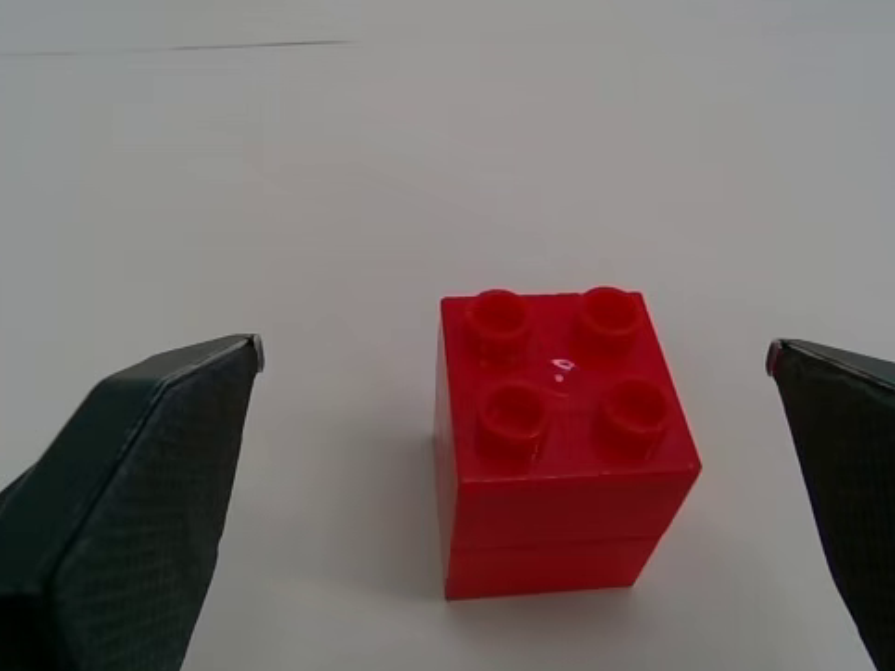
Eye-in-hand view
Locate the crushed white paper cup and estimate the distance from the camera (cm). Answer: no crushed white paper cup in view
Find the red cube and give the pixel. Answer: (x=564, y=440)
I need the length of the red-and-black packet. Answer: no red-and-black packet visible
